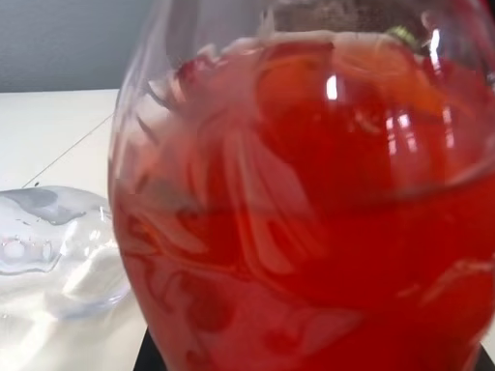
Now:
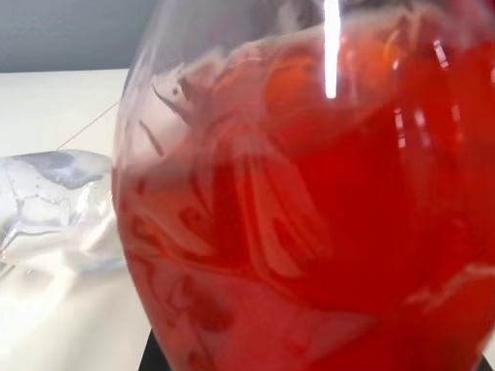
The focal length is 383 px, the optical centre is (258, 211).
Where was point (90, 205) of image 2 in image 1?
[74, 246]
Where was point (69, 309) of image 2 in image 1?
[50, 359]
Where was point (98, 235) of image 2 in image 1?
[82, 275]
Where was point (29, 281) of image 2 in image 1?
[4, 328]
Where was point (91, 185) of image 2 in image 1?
[75, 223]
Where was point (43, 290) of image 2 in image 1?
[20, 337]
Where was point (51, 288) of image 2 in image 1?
[30, 335]
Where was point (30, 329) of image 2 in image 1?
out of view
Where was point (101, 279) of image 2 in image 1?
[86, 324]
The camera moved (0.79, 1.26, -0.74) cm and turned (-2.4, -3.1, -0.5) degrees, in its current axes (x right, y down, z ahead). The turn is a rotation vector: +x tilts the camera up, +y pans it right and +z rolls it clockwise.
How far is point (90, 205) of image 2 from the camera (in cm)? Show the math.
Match in image 1: (74, 246)
Lens distortion: small
Corrected for the turn = (74, 246) rotated by (2.4, 3.1, 0.5) degrees = (99, 228)
Disparity in y = 228 - 205 = 23 px
Pixels from centre = 228 - 211 = 17 px
Depth = (focal length · move down - pixels from centre · move ahead) / disparity = (383 · 1.26 - 17 · (-0.74)) / 23 = (482.58 - (-12.58)) / 23 = 495.16 / 23 = 21.5 cm
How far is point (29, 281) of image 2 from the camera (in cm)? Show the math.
Match in image 1: (4, 328)
Lens distortion: small
Corrected for the turn = (4, 328) rotated by (2.4, 3.1, 0.5) degrees = (35, 305)
Disparity in y = 305 - 281 = 24 px
Pixels from centre = 305 - 211 = 94 px
Depth = (focal length · move down - pixels from centre · move ahead) / disparity = (383 · 1.26 - 94 · (-0.74)) / 24 = (482.58 - (-69.56)) / 24 = 552.14 / 24 = 23.0 cm
